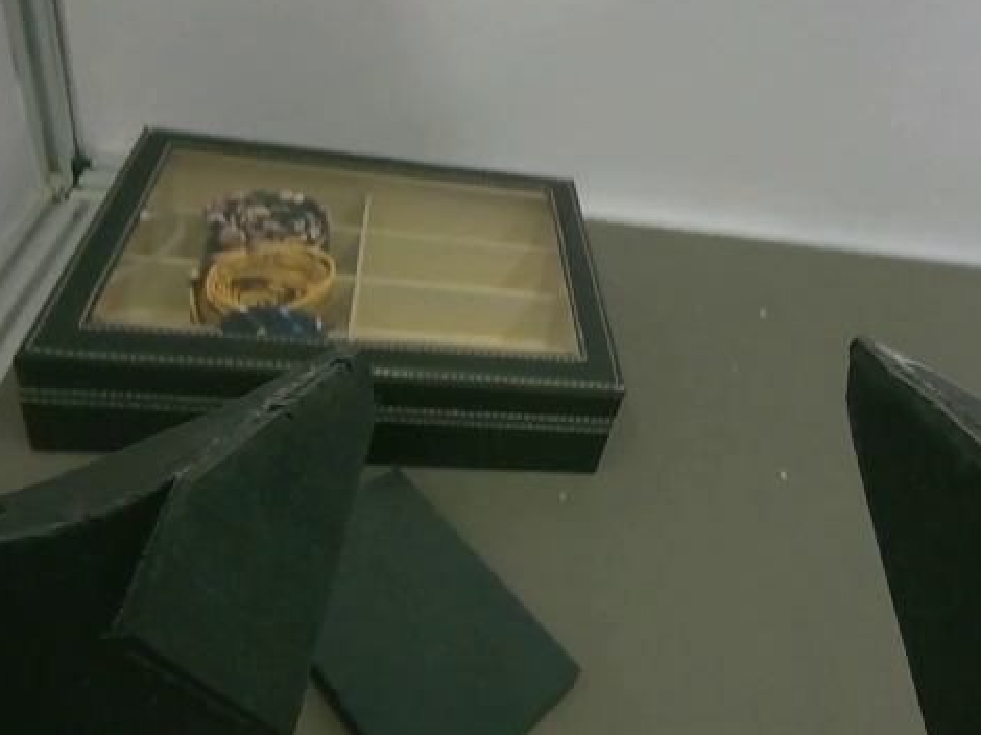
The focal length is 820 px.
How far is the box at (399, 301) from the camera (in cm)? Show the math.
Physical span ≈ 33.1 cm
Edges: (58, 287), (604, 311)
Span in the image = √((604 − 58)² + (311 − 287)²) = 547 px
Distance from the camera = focal length × physical span / span in the image = 820 × 33.1 / 547 = 49.6 cm
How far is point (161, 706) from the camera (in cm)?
8.2
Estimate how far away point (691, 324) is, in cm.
70.5
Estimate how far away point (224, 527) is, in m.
0.094
